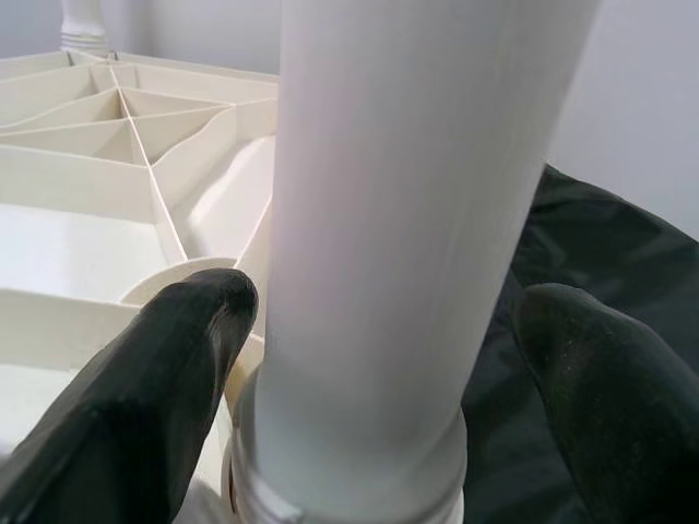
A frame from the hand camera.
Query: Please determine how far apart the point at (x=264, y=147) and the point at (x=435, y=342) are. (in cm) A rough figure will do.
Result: About 34 cm apart.
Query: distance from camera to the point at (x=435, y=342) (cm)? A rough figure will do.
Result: I'd say 6 cm.
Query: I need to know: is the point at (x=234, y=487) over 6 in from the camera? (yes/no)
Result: No.
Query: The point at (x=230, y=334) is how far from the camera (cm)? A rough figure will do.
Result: Around 8 cm.
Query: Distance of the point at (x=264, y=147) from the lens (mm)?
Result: 370 mm or so.
